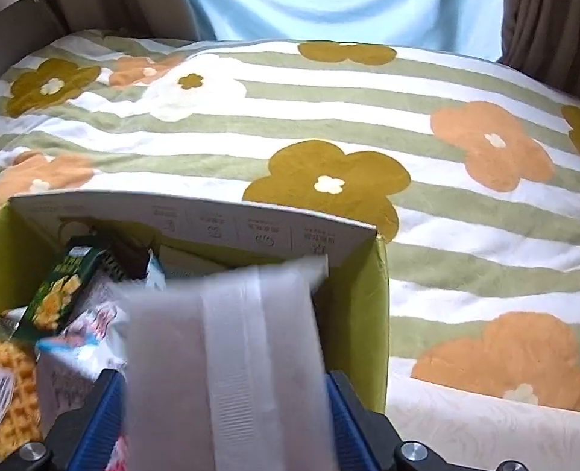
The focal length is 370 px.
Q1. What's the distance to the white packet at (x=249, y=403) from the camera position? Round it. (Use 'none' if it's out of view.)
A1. 9 cm

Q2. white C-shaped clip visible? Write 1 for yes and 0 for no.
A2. 0

